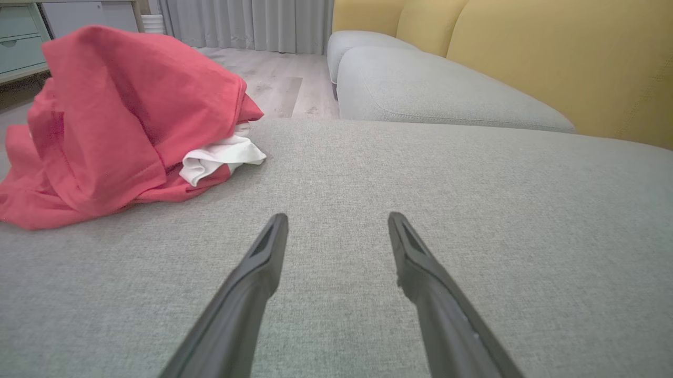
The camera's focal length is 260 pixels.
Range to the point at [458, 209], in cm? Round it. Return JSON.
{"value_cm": 22}
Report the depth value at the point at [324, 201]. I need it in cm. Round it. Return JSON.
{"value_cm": 22}
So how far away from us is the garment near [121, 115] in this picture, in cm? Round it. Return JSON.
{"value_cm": 18}
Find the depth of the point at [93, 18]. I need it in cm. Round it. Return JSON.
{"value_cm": 168}
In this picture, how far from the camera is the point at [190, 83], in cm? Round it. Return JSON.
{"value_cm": 20}
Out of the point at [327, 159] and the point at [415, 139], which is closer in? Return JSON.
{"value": "point at [327, 159]"}
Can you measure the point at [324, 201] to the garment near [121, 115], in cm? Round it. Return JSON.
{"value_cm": 16}
